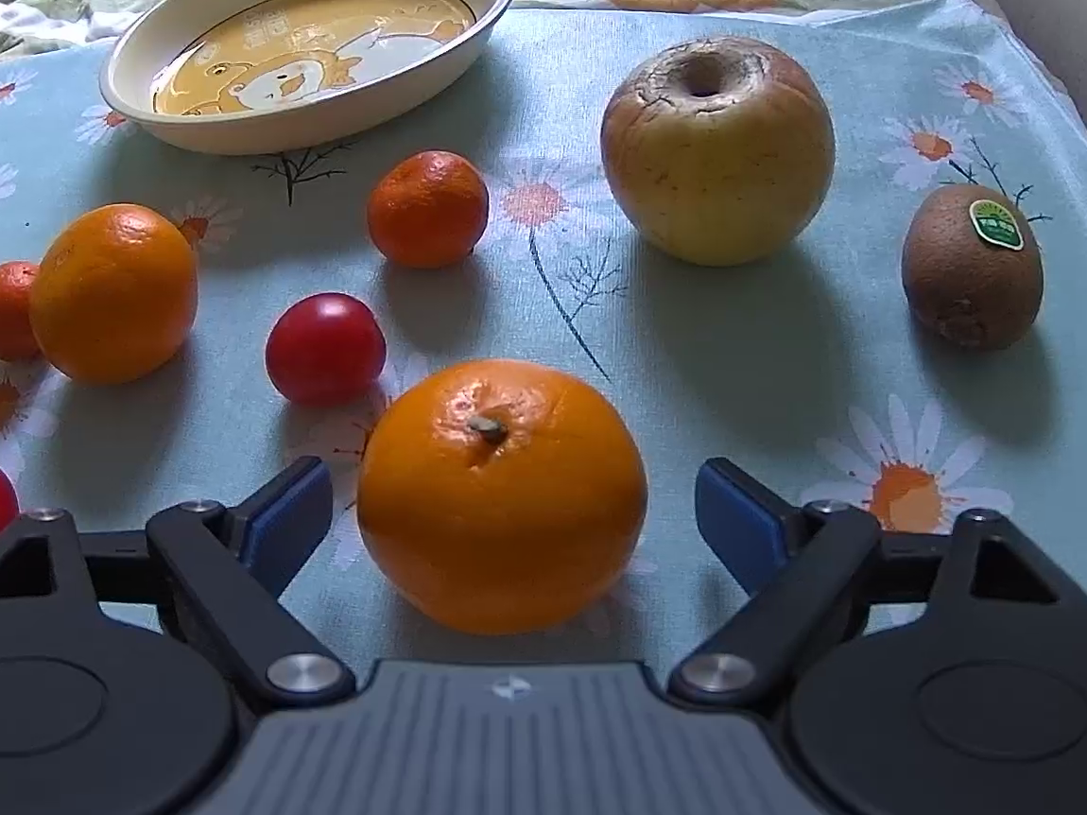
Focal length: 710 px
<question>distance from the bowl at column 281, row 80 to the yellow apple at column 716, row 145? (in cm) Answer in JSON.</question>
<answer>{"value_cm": 21.5}</answer>
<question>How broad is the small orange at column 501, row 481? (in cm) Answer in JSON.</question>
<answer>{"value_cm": 5.2}</answer>
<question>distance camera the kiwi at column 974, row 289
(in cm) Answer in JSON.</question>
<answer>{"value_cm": 17.5}</answer>
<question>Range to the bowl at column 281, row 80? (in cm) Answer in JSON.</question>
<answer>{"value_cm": 30.8}</answer>
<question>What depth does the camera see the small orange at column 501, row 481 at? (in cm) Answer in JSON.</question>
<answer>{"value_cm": 11.6}</answer>
